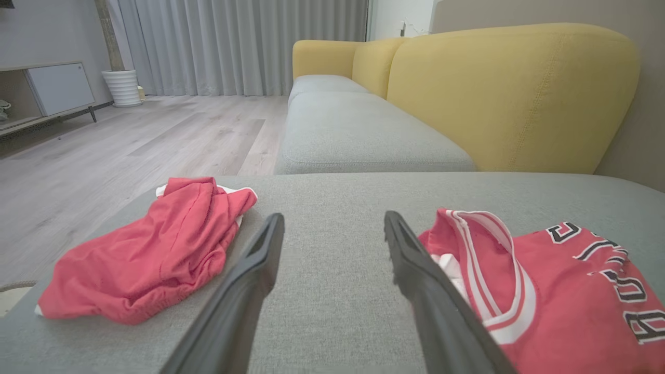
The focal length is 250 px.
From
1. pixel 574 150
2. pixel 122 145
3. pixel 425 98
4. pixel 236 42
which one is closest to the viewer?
pixel 574 150

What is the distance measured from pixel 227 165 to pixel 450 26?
5.192ft

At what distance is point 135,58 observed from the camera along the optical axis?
10.464ft

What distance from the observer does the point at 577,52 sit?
1.748 ft

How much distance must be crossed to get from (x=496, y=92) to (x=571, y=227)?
566 mm

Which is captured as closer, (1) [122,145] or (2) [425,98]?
(2) [425,98]

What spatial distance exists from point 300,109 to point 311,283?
968 millimetres

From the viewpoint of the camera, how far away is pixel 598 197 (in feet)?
1.404

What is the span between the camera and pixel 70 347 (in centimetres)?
19.6

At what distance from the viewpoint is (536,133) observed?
0.615m

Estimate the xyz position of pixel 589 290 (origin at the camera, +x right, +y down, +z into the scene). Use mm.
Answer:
(209, 75, 196)

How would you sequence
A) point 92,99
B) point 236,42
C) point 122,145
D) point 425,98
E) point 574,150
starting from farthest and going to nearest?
point 236,42 > point 92,99 > point 122,145 > point 425,98 > point 574,150

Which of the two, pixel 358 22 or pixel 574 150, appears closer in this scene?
pixel 574 150

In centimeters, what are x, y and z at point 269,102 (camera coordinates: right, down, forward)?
(-80.1, -123.2, 321.1)

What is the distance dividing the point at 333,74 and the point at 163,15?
2314 mm

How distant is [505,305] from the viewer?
0.665 ft

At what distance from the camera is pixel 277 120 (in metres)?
2.364

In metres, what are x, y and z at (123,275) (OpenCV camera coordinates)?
(-0.191, 0.070, 0.225)

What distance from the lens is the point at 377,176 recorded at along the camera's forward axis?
49.0cm

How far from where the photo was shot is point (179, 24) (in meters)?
3.073

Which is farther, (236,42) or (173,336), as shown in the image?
(236,42)

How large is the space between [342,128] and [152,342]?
0.705 meters

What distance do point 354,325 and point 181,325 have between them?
0.150 metres
